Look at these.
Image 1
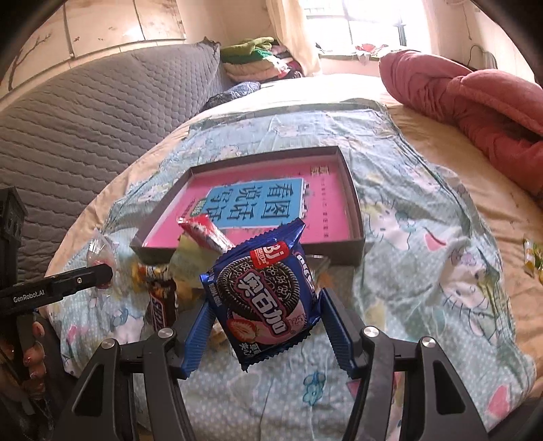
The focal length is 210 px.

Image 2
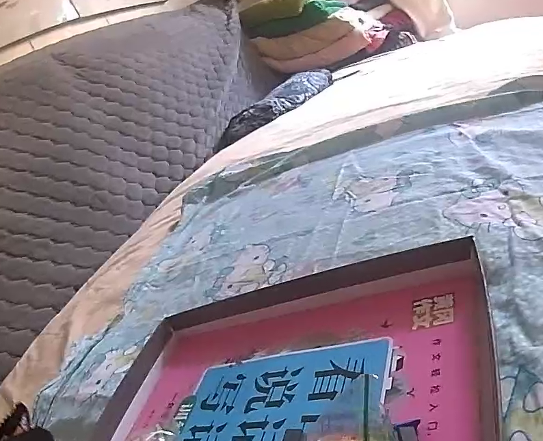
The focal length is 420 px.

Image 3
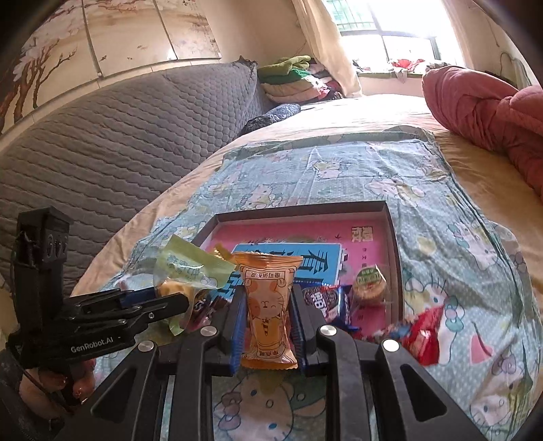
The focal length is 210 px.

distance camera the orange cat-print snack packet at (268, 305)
around 0.109 metres
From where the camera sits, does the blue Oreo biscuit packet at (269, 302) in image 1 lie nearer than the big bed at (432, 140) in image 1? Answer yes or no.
yes
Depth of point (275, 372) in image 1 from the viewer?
around 0.140 metres
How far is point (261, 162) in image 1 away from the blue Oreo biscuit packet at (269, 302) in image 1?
around 0.326 metres
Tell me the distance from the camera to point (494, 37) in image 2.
around 1.069 metres
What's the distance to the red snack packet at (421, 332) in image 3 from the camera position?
around 0.075 metres
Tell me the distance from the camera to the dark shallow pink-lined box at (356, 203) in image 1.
around 0.217 metres
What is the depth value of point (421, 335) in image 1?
around 0.126 metres
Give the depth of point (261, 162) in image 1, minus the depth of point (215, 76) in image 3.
-0.646 metres
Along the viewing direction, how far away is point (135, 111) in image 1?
around 0.653 metres
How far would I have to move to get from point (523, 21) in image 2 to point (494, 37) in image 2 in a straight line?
around 0.280 metres
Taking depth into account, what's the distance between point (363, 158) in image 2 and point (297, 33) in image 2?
around 1.401 metres
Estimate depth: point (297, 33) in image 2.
around 1.764 metres
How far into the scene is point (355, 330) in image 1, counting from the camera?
around 0.073 metres
